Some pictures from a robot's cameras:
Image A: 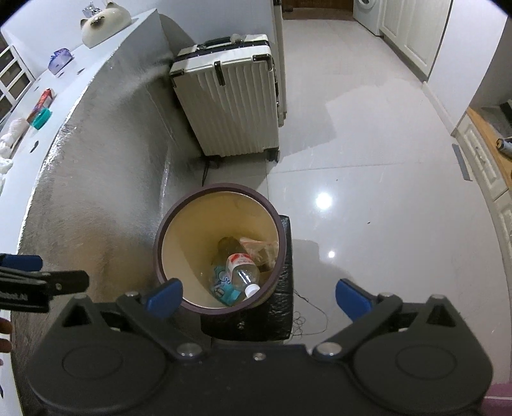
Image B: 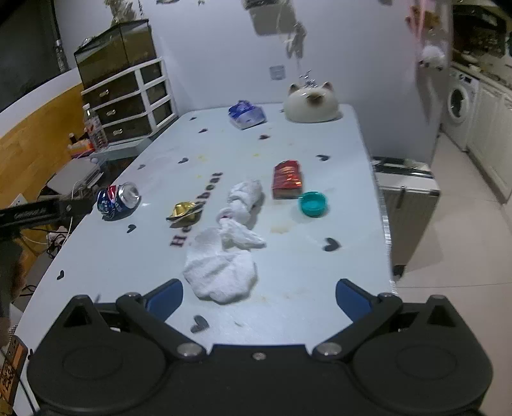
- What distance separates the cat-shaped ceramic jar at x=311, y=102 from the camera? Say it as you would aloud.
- Twenty-five inches.
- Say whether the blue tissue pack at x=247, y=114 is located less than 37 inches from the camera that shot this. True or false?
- True.
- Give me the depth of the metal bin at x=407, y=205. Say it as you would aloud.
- Thirty inches.
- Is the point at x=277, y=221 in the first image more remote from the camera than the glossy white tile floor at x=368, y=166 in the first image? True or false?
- False.
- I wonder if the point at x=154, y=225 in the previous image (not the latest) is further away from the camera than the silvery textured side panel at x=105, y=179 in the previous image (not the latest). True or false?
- True.
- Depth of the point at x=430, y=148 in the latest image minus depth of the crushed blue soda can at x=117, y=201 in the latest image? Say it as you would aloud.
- Thirteen inches.
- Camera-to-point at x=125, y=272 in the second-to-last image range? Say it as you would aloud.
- Seventeen inches.
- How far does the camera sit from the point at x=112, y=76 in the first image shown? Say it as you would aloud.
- Fifteen inches.
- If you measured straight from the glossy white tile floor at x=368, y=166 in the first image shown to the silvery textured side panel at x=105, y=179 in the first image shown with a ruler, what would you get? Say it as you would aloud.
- Forty-one inches.
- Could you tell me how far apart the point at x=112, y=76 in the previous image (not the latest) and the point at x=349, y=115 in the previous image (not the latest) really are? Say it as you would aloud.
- Forty-five inches.
